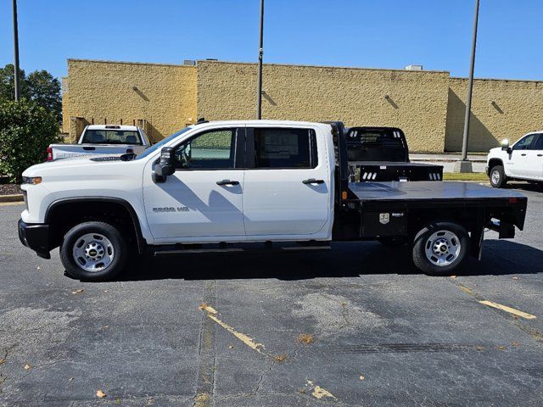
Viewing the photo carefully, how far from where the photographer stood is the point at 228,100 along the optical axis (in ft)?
120

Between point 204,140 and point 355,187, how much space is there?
2.56m

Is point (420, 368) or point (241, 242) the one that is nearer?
point (420, 368)

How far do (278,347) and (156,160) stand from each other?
2.75 m

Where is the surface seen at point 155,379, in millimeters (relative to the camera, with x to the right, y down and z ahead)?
(-878, 1334, 3744)

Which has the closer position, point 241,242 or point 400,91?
point 241,242

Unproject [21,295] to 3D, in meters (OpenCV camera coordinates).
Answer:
(-2.83, 1.04, 5.60)

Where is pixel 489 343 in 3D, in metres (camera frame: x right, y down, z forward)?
(1.99, 1.28, 4.50)

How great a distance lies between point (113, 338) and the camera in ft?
14.6

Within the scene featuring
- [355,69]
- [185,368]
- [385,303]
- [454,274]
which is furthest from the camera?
[355,69]

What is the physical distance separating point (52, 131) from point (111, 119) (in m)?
23.8

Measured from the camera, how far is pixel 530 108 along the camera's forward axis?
133ft

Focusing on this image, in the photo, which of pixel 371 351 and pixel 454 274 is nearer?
pixel 371 351

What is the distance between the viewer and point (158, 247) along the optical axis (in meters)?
6.15

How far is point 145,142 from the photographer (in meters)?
13.6

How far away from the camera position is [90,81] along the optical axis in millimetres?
35906

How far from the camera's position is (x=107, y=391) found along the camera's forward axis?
11.7 ft

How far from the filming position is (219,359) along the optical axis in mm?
4086

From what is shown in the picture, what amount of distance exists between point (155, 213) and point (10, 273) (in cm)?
224

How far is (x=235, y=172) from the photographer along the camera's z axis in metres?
5.98

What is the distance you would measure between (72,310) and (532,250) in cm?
707

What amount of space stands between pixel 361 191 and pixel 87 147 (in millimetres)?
6895

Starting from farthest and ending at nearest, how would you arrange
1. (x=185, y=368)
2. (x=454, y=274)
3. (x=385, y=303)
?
(x=454, y=274)
(x=385, y=303)
(x=185, y=368)
